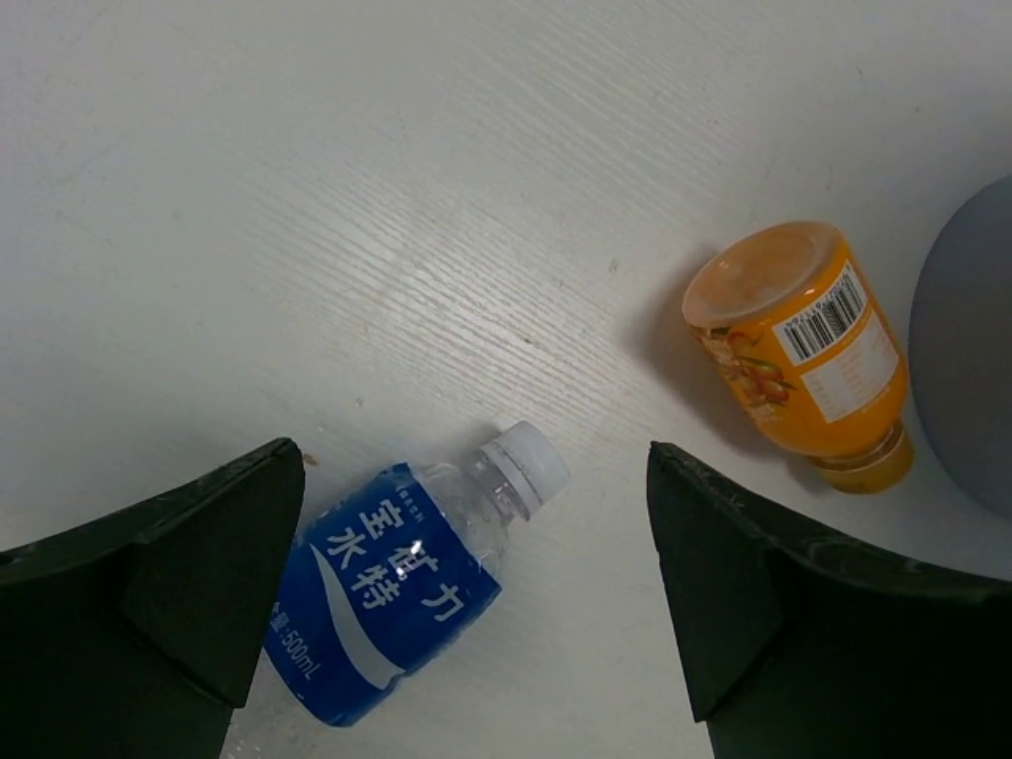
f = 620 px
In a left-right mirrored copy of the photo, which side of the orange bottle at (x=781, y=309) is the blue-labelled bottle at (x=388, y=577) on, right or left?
right
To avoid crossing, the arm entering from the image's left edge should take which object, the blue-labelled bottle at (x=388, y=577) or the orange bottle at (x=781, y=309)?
the blue-labelled bottle
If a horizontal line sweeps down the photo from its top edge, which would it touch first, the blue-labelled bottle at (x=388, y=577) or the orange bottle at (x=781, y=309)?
the orange bottle
